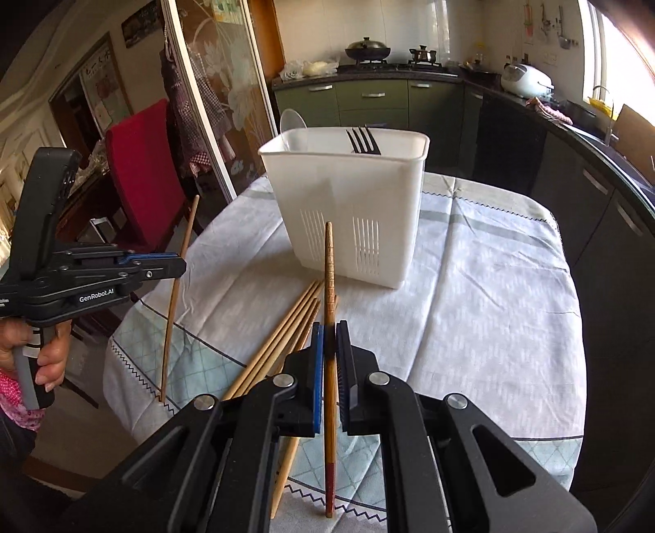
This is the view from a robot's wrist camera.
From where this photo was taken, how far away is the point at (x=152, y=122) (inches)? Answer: 29 inches
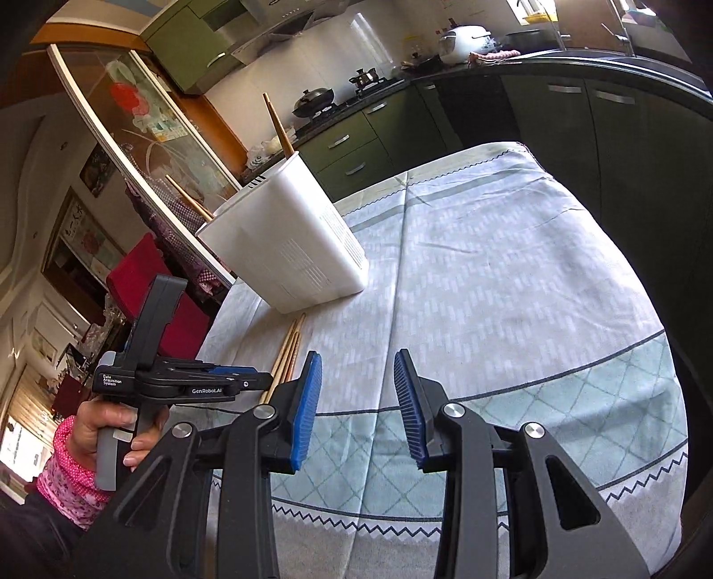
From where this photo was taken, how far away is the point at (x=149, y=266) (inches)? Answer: 38 inches
